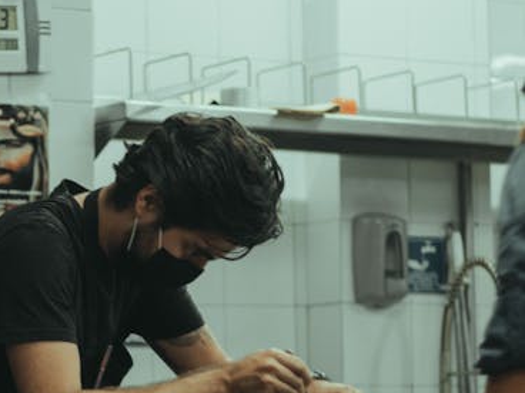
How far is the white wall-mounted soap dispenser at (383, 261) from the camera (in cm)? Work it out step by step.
Endpoints: (378, 213), (380, 310)
True span ≈ 30.6 cm
Span in pixels = sqrt((380 - 378)^2 + (310 - 213)^2) = 97 px
Focal length ≈ 1620 px
Distance from the camera = focal length * true span / span in pixels = 1620 * 30.6 / 97 = 511.1 cm
